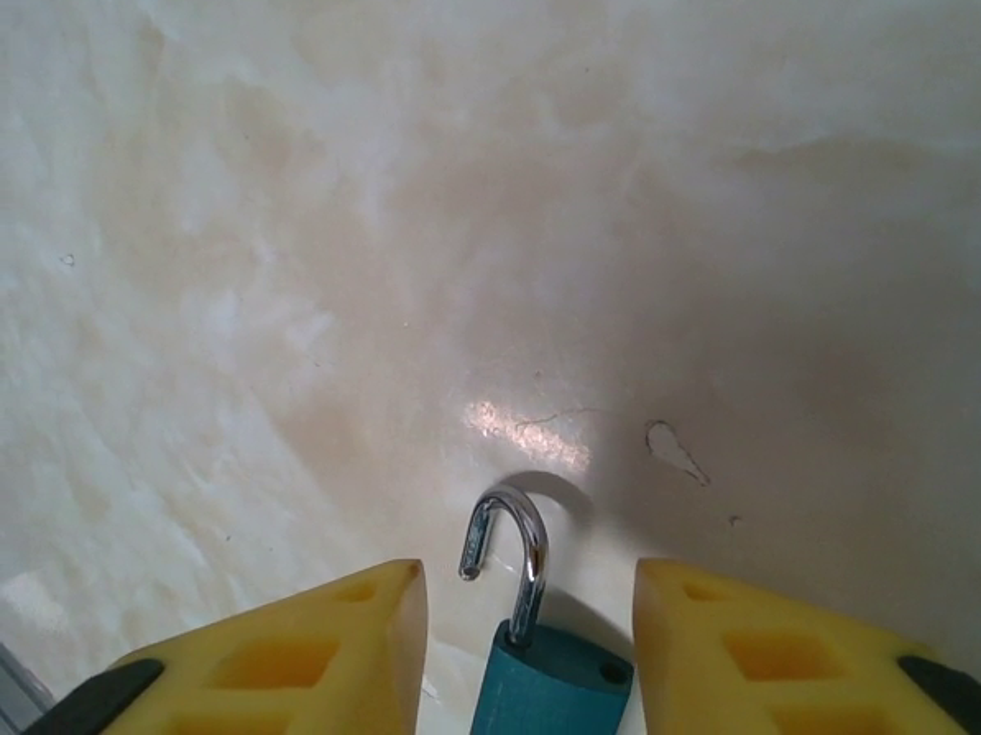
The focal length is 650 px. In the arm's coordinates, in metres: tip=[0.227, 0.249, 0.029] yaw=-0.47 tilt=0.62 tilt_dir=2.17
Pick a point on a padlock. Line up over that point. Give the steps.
Padlock: pixel (549, 684)
Going straight down, the gripper lands at: (591, 537)
Offset right in the picture: about -0.003 m
Offset up in the picture: about -0.023 m
Picture right, in the arm's axes = (cos(yaw), sin(yaw)) = (cos(-0.47), sin(-0.47)) = (0.892, -0.453)
Picture up, in the arm's axes = (-sin(yaw), cos(yaw)) = (0.453, 0.892)
Move = offset right * picture right + offset up * picture up = -0.003 * (0.892, -0.453) + (-0.023) * (0.453, 0.892) = (-0.013, -0.019) m
New position = tip + move = (0.227, 0.249) + (-0.013, -0.019) = (0.214, 0.230) m
Length of the move = sqrt((-0.013)^2 + (-0.019)^2) = 0.023 m
Lined up already (within 0.02 m)? 0.023 >= 0.02, so no
